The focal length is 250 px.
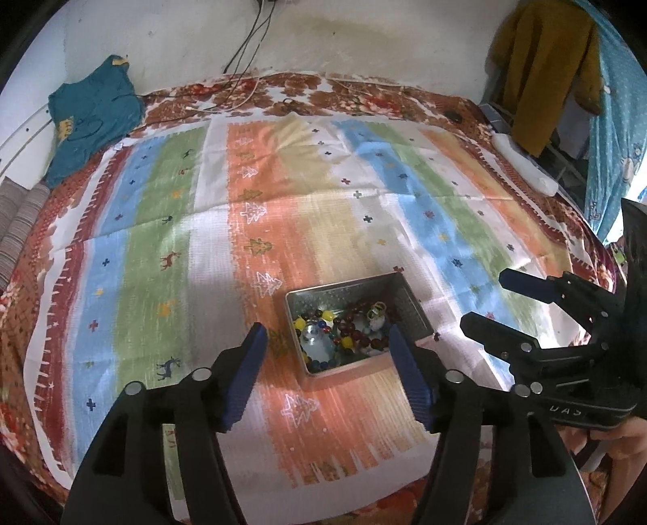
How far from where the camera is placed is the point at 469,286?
37.5 cm

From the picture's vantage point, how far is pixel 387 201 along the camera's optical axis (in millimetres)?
452

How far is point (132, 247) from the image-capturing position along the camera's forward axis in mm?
309

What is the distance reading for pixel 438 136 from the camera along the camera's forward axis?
2.552ft

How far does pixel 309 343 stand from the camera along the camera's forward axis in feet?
0.894

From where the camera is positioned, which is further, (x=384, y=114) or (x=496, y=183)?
(x=384, y=114)

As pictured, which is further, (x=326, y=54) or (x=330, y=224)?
(x=326, y=54)

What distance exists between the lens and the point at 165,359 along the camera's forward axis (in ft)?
0.750

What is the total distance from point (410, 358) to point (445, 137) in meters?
0.973

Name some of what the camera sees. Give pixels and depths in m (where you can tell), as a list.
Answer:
- gold ring [379, 307]
- dark red bead bracelet [356, 331]
- silver metal box [409, 297]: 0.273 m
- teal garment [89, 121]
- colourful bead string [320, 323]
- striped cloth [324, 202]: 0.428 m

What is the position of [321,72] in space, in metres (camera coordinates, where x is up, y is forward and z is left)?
(0.827, 0.823, 0.028)

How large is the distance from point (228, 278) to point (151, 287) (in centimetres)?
11.7

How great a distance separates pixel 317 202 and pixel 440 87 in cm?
114.3

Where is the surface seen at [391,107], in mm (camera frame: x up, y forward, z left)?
(634, 823, -253)

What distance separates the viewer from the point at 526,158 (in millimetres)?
764

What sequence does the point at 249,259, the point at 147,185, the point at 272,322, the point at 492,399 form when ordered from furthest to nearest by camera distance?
1. the point at 147,185
2. the point at 249,259
3. the point at 272,322
4. the point at 492,399

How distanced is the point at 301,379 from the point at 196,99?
0.940 meters

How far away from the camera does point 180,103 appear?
2.040ft
